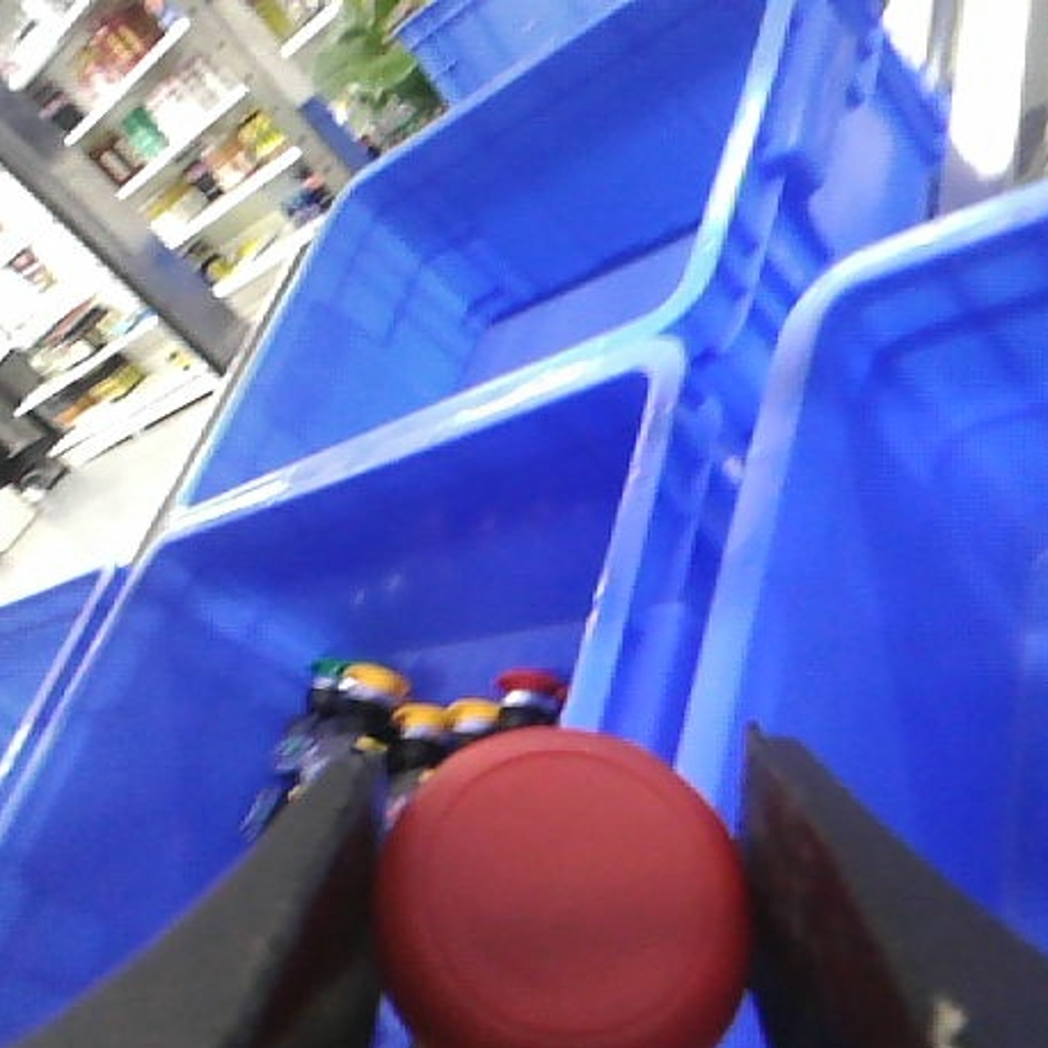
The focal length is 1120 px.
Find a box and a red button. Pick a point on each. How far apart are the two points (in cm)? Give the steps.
Box: at (1007, 596), depth ~ 43.8 cm
Red button: at (564, 911), depth ~ 10.6 cm
Difference across the image ~ 17.8 cm
Depth difference = 43.8 - 10.6 = 33.2 cm
Total distance = sqrt(difference across the image**2 + depth difference**2) = sqrt(17.8**2 + 33.2**2) = 37.7 cm
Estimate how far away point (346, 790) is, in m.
0.102
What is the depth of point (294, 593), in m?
0.701
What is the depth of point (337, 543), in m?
0.632
